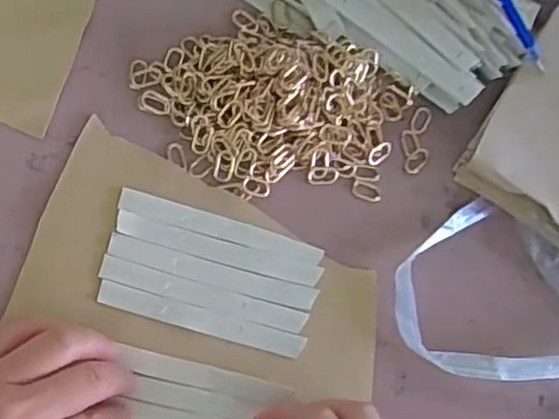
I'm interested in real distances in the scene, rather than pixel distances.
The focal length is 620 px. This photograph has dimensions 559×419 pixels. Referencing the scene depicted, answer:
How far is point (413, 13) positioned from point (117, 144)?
183 millimetres

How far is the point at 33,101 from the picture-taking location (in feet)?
1.103

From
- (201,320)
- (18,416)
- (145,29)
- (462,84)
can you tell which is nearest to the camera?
(18,416)

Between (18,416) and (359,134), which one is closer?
(18,416)

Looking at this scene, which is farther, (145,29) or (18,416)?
(145,29)

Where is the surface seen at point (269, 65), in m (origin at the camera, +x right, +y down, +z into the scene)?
(-0.009, -0.077, 0.366)

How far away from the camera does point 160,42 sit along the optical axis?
14.55 inches

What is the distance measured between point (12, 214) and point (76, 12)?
12.2cm

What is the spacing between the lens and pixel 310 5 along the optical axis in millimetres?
388

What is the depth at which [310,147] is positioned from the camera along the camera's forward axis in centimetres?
37.5

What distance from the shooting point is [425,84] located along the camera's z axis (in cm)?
40.4

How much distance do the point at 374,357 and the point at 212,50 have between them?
7.67 inches

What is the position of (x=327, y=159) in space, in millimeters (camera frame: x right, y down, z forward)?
(24, -27, 379)

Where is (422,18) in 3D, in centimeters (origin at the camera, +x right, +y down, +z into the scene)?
(7.5, -10.4, 39.7)

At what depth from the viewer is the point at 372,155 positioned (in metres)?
0.391

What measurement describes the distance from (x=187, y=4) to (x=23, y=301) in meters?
0.195

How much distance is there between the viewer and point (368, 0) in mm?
391

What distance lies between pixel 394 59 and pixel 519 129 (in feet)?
0.274

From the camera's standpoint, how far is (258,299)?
1.134 feet

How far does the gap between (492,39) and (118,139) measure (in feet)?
0.744

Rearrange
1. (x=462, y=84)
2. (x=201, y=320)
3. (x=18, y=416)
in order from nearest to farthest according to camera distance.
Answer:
1. (x=18, y=416)
2. (x=201, y=320)
3. (x=462, y=84)

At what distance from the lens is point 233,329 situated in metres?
0.339
